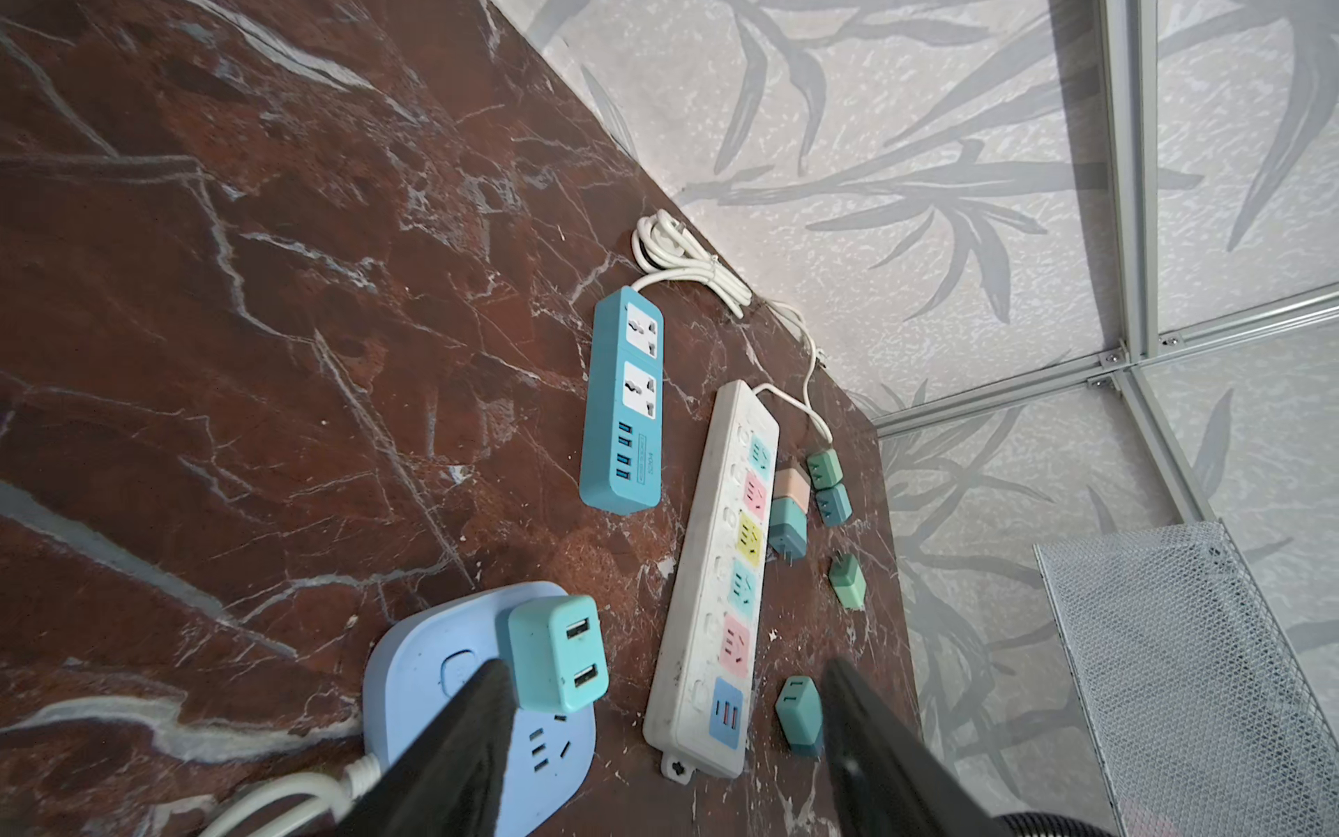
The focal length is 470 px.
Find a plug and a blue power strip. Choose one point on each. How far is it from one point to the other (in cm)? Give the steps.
Plug: pixel (555, 643), depth ≈ 19.5 cm
Blue power strip: pixel (621, 446), depth ≈ 31.8 cm
Difference across the image ≈ 7.1 cm
Depth difference = 31.8 − 19.5 = 12.3 cm
Straight-line distance = √(difference across the image² + depth difference²) = √(7.1² + 12.3²) = 14.2 cm
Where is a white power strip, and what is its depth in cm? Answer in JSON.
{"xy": [694, 727], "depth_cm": 30.3}
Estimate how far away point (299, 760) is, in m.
0.182
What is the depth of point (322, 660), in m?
0.195
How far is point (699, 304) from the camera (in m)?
0.514
